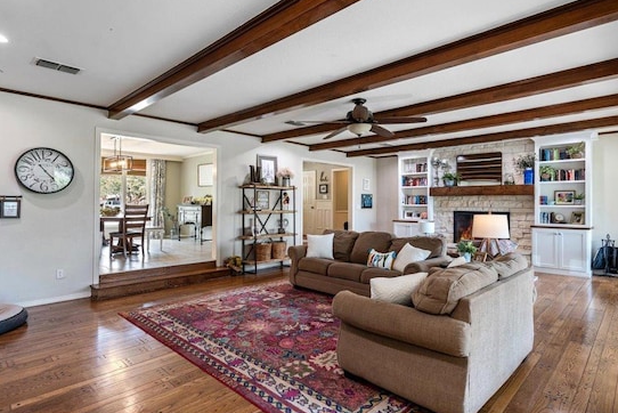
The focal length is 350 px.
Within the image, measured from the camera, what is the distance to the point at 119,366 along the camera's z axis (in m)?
2.90

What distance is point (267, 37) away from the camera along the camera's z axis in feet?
8.41

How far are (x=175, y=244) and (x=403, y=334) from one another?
26.3ft

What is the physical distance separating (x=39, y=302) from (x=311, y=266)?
3.49 meters

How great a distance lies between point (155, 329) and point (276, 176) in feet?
13.1

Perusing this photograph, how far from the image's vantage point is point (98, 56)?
3.35m

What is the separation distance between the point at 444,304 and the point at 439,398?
559 mm

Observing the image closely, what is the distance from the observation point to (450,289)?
6.65 feet

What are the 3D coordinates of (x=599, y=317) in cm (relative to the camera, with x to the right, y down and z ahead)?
(331, 127, 388)

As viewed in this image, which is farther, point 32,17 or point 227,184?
point 227,184

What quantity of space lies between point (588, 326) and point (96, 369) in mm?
4700

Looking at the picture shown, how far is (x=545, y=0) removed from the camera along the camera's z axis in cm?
228

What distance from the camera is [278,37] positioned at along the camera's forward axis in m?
2.54

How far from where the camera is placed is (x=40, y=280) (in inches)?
185

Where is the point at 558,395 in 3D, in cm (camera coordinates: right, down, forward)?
(172, 130, 235)

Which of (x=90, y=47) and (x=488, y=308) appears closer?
(x=488, y=308)

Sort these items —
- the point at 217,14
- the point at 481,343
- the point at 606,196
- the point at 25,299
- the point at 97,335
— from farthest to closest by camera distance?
the point at 606,196 → the point at 25,299 → the point at 97,335 → the point at 217,14 → the point at 481,343

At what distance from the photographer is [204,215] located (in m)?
9.15

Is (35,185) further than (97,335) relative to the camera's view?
Yes

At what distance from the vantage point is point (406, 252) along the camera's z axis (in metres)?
4.35

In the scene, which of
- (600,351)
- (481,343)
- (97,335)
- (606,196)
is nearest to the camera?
(481,343)

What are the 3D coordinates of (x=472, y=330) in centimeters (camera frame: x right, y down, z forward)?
(94, 71, 198)

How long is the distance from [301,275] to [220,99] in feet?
8.74
